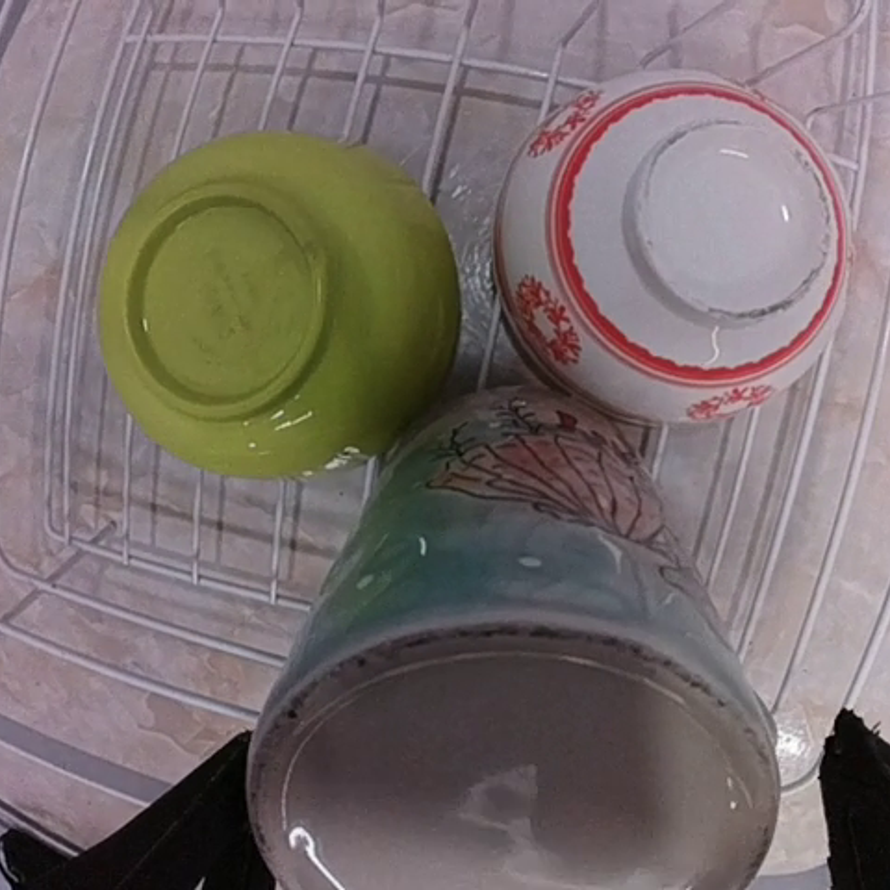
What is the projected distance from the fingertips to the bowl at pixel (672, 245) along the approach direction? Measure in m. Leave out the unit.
0.083

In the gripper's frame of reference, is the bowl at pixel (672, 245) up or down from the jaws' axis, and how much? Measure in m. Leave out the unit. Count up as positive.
0.066

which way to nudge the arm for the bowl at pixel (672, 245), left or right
right

